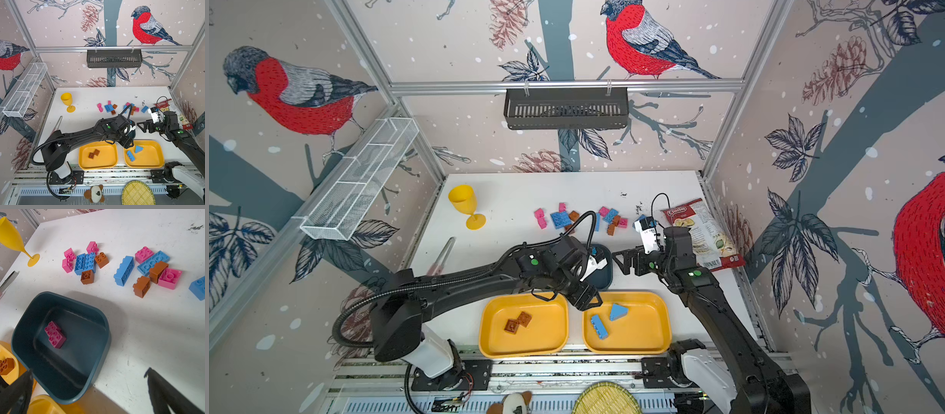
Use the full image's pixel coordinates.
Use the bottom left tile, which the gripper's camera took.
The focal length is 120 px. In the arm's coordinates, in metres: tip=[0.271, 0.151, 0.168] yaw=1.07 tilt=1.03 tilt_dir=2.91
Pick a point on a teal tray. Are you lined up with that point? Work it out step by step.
Teal tray: at (97, 322)
Where the gripper would land if lowered straight down: (123, 376)
Gap right in the picture ≈ -0.046 m
Gap up in the picture ≈ 0.107 m
Picture right, in the arm's axes = (cos(yaw), sin(yaw)) = (cos(1.07), sin(1.07)) = (0.480, 0.877)
Picture up, in the arm's axes = (-sin(yaw), cos(yaw)) = (-0.877, 0.480)
Move = gap right × picture right + gap up × picture up = -0.046 × (0.480, 0.877) + 0.107 × (-0.877, 0.480) = (-0.116, 0.011) m
New position = tip + move = (0.271, 0.151) + (-0.116, 0.011) = (0.155, 0.162) m
Length of the move = √((-0.116)² + 0.011²) = 0.117 m
Lined up (within 0.02 m)? 0.117 ≥ 0.02, so no
